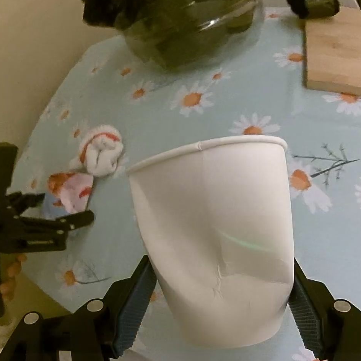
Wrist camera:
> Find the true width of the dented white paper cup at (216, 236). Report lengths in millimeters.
Approx. 60 millimeters.
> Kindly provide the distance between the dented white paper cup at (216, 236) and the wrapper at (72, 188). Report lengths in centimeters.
Approx. 26.5 centimeters.
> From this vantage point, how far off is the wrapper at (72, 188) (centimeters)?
Approx. 27.0 centimeters.
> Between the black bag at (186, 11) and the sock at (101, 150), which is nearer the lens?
The black bag.
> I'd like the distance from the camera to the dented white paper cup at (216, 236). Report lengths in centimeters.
Approx. 8.4 centimeters.
